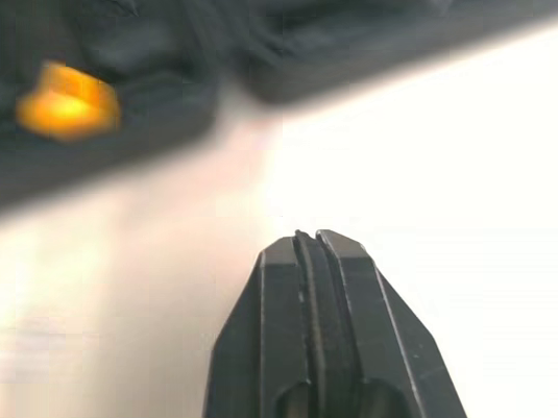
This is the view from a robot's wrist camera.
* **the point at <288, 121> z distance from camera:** 146 mm
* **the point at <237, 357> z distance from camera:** 61 mm
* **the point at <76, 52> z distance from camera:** 139 mm
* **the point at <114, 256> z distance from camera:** 127 mm
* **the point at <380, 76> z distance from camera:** 151 mm
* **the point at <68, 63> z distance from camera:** 137 mm
